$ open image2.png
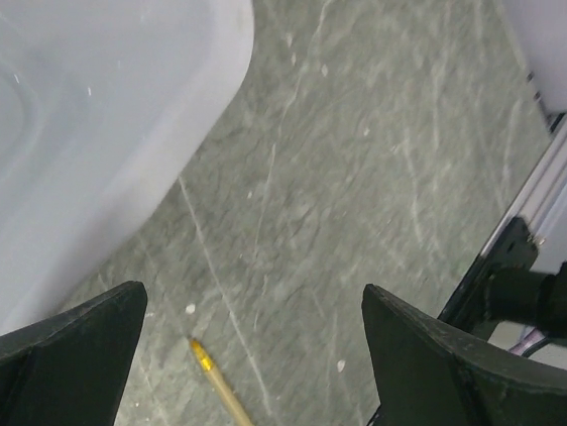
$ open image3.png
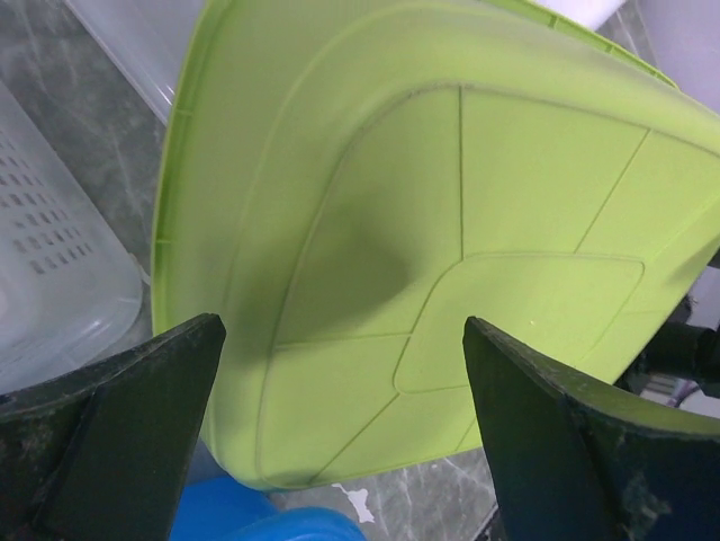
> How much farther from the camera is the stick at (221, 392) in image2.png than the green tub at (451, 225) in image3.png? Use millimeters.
139 mm
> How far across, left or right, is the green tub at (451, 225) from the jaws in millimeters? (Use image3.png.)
Right 33 mm
